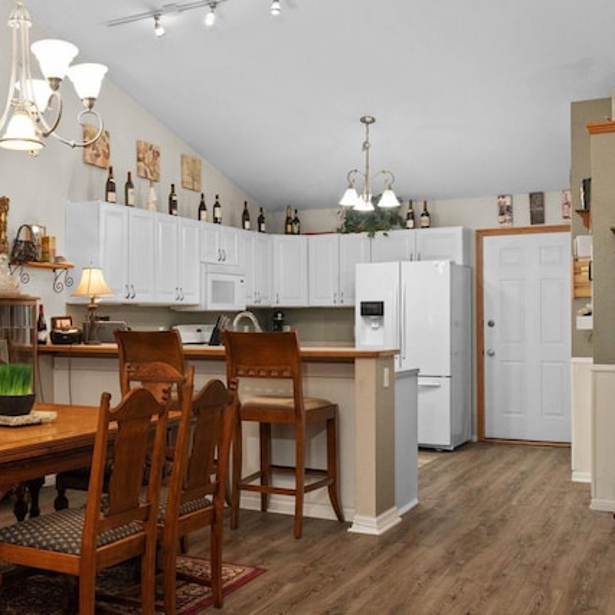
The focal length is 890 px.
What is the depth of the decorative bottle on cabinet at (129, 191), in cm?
697.7
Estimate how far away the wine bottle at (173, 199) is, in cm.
755.9
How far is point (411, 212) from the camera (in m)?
8.648
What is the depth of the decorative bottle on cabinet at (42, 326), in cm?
608.6
